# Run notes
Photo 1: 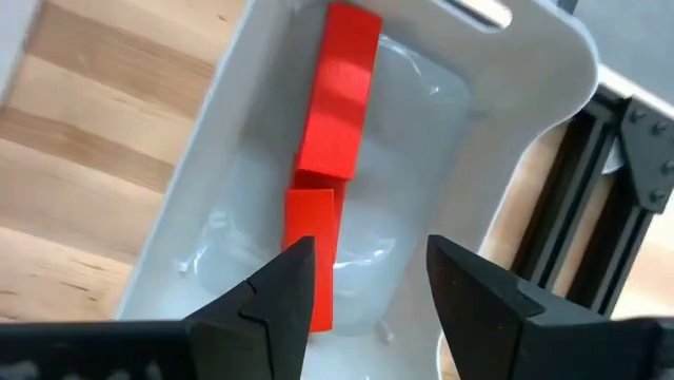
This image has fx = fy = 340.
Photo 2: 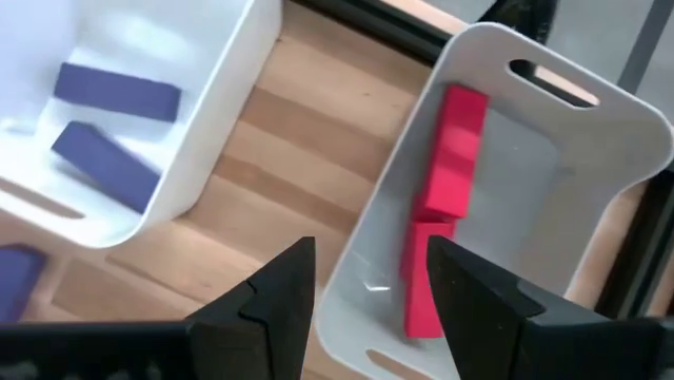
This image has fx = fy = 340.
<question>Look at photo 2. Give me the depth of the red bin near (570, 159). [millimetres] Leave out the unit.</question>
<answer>252</answer>
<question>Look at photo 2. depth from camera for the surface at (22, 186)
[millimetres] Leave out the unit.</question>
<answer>195</answer>
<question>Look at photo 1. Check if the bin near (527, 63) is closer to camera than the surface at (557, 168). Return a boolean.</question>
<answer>true</answer>
